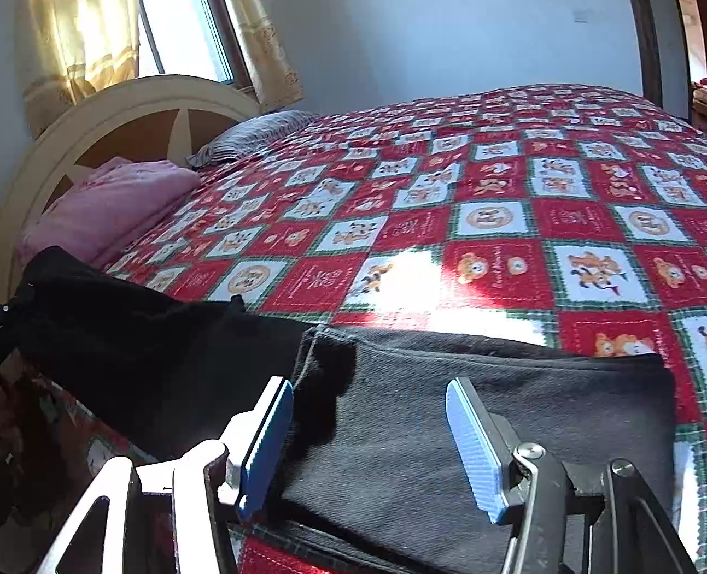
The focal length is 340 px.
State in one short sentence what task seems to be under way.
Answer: A pair of dark pants seems to be getting folded on a bed.
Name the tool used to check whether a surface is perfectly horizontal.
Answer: A spirit level
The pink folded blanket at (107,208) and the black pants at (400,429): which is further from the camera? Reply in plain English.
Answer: Of the two, the pink folded blanket at (107,208) and the black pants at (400,429), the farther is the pink folded blanket.
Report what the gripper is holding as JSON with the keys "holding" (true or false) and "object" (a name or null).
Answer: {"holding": false, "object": null}
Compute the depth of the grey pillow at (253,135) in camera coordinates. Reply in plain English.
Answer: The z-distance from the camera to the grey pillow at (253,135) is 128.1 centimeters.
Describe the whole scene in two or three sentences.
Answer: A bed with a curved cream headboard is covered by a red and white patchwork-print bedspread with teddy bears on it. A dark garment lies across the near side of the bed, in front of two open gripper jaws with blue pads. Pink and striped bedding sits near the headboard, beside a window with yellowish curtains.
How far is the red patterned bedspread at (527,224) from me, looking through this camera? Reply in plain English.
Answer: The red patterned bedspread at (527,224) is at a depth of 30.9 centimeters.
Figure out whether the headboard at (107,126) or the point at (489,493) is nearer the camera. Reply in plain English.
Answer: In the comparison between the point at (489,493) and the headboard at (107,126), the closer to the camera is the point at (489,493).
